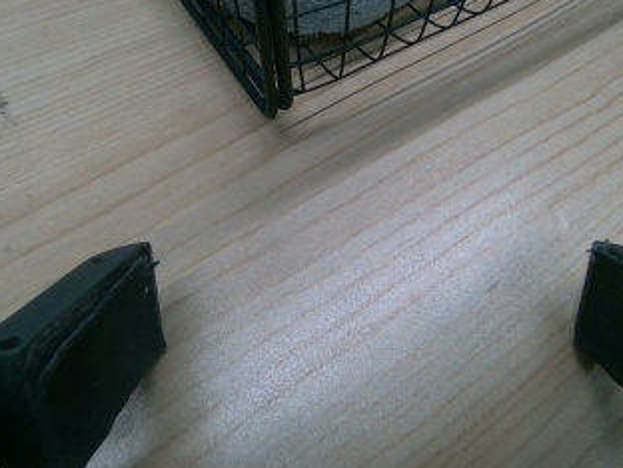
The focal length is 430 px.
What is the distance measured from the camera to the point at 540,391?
0.093 m

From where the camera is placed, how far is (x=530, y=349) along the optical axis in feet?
0.319

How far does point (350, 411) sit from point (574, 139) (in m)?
0.099

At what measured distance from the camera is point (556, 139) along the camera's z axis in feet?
0.405

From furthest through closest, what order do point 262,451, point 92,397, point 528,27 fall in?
1. point 528,27
2. point 262,451
3. point 92,397

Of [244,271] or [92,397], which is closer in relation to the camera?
[92,397]

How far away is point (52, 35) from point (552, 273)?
17.5 cm

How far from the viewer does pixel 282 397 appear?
0.095 m

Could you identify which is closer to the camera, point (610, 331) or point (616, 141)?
point (610, 331)

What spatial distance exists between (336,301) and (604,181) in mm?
81

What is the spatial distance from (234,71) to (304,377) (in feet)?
0.311

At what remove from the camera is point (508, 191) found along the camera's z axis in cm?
11.6

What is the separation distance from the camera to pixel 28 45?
5.87 inches

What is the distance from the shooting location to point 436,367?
96 millimetres

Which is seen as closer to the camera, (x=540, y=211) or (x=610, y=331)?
(x=610, y=331)

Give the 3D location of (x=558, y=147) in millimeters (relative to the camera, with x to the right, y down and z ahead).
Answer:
(71, -25, 122)

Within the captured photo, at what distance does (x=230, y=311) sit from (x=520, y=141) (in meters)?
0.094

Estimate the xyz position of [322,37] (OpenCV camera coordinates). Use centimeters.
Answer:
(0.4, -6.7, 14.6)

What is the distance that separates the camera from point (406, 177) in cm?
11.9

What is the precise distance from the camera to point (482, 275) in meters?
0.106

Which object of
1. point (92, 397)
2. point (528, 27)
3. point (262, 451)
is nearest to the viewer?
point (92, 397)

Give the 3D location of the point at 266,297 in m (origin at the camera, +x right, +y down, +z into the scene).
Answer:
(-0.011, 0.015, 0.105)
